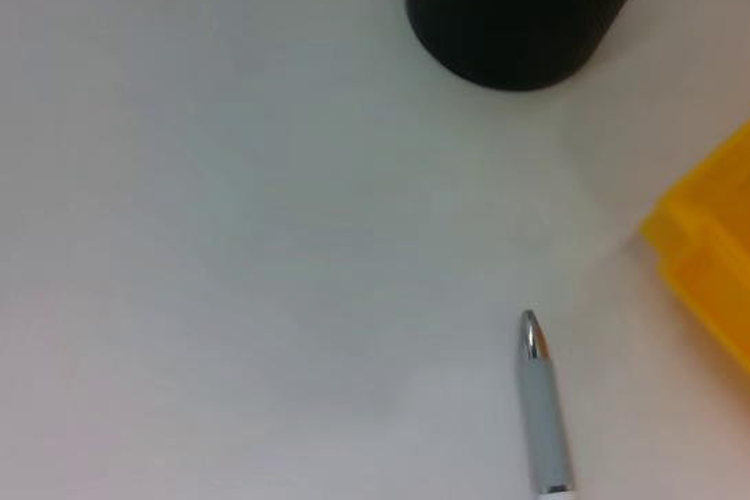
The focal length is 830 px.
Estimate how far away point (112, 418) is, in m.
0.253
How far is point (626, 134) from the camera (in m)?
0.317
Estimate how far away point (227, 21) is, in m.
0.308
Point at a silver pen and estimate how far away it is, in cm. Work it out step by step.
Position in the image: (545, 434)
Endpoints: (524, 409), (558, 403)
Size in the image = √((558 - 524)² + (409 - 403)²) = 35 px
Actual size ≈ 1.1 cm
Depth = focal length · actual size / size in the image = 830 · 1.1 / 35 = 26.1 cm
